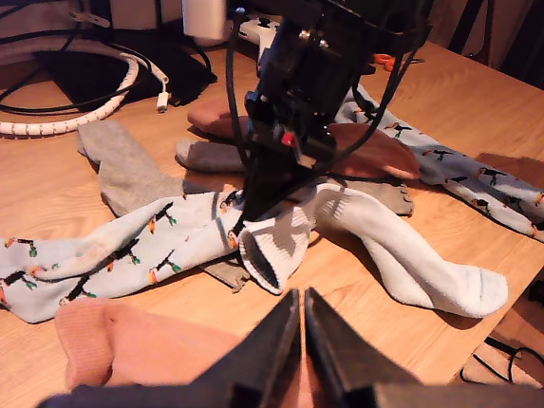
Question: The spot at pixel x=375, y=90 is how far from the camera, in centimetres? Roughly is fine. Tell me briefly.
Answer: In this image, the depth of the spot at pixel x=375, y=90 is roughly 62 centimetres.

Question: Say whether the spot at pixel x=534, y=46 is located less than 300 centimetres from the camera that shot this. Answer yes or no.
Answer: Yes

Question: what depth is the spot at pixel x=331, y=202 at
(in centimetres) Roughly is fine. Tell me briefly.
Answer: The distance from the camera to the spot at pixel x=331, y=202 is 34 centimetres.

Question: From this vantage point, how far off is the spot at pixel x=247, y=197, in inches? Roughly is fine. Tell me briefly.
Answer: The spot at pixel x=247, y=197 appears at a camera distance of 12 inches.

